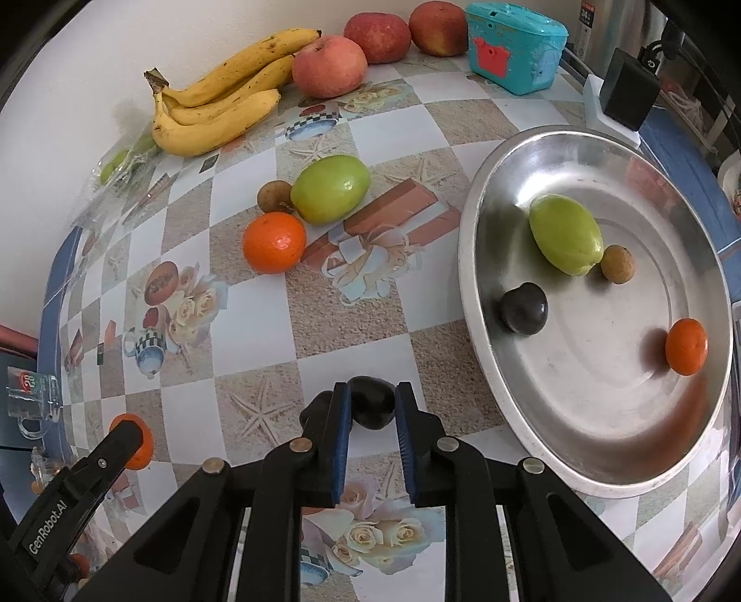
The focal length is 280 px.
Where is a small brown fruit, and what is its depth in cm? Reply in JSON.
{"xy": [274, 195], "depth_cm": 16.6}
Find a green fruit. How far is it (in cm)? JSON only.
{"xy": [331, 189], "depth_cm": 14.7}
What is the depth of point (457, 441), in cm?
7.7
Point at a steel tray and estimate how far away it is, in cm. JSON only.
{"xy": [602, 417], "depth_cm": 11.5}
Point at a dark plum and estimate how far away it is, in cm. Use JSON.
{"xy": [373, 402], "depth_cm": 12.1}
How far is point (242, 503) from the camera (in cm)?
6.1
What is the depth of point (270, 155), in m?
0.204
